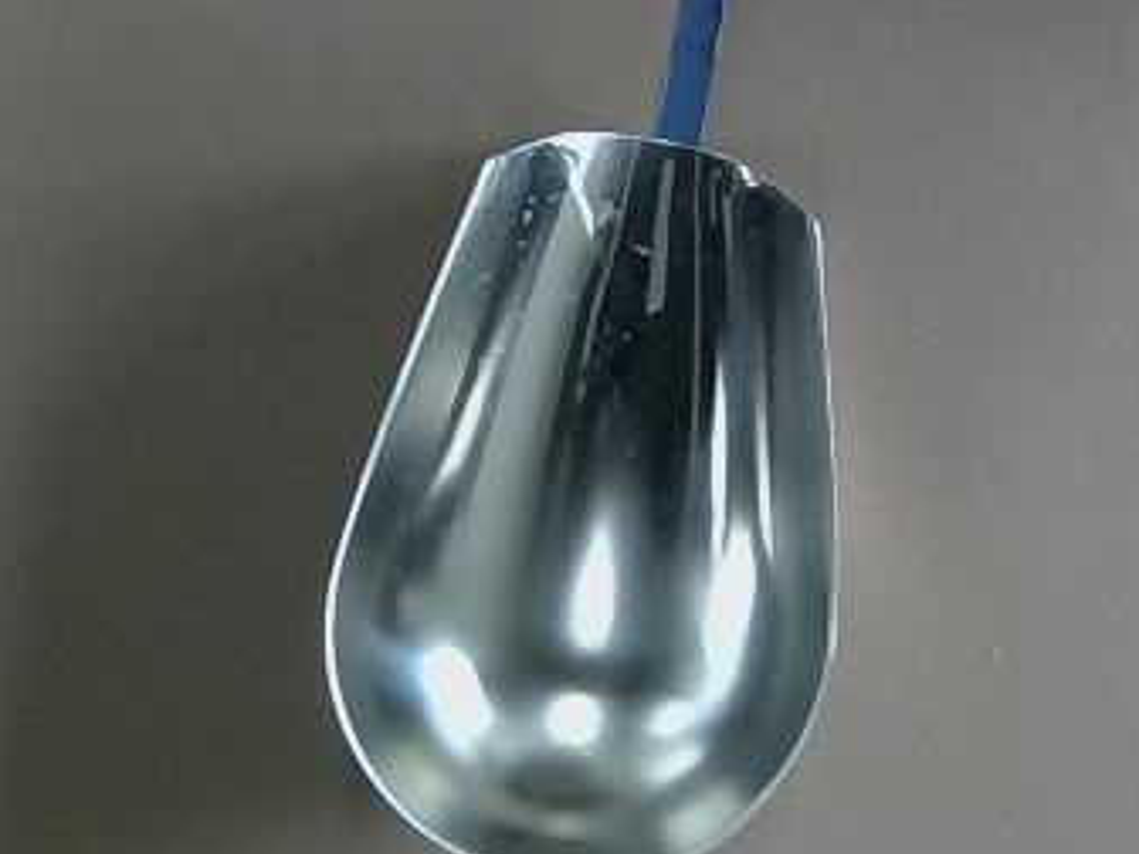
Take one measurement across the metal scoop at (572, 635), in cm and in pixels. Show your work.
True size: about 9.8 cm
Edge pixels: (330, 635), (832, 635)
Size in the image = 832 - 330 = 502 px
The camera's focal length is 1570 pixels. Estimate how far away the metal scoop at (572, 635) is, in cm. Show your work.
Distance = focal length * true size / size in the image = 1570 * 9.8 / 502 = 30.6 cm
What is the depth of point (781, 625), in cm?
31.5
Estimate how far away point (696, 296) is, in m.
0.324
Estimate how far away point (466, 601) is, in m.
0.311
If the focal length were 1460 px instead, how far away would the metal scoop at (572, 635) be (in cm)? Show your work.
Distance = focal length * true size / size in the image = 1460 * 9.8 / 502 = 28.5 cm
